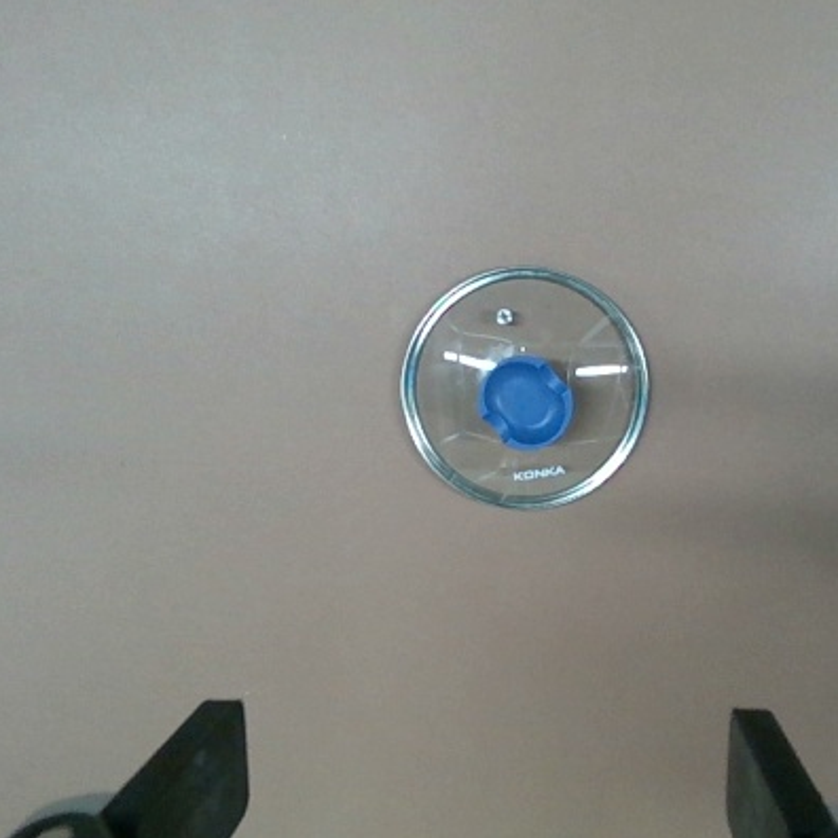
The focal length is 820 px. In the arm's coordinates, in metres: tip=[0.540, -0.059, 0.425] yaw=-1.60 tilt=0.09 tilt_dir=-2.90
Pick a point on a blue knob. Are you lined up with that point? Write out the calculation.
Blue knob: pixel (525, 403)
Going straight down, the gripper lands at: (509, 443)
Offset right in the image: about 0.010 m
Offset up in the image: about 0.026 m
Image right, in the arm's axes = (cos(yaw), sin(yaw)) = (cos(-1.60), sin(-1.60)) = (-0.029, -1.000)
Image up, in the arm's axes = (-sin(yaw), cos(yaw)) = (1.000, -0.029)
Move = offset right * image right + offset up * image up = 0.010 * (-0.029, -1.000) + 0.026 * (1.000, -0.029) = (0.026, -0.011) m
Target = tip + move = (0.540, -0.059) + (0.026, -0.011) = (0.566, -0.070) m
Distance to move = sqrt(0.026^2 + (-0.011)^2) = 0.028 m
Lined up (within 0.02 m)? 0.028 >= 0.02, so no
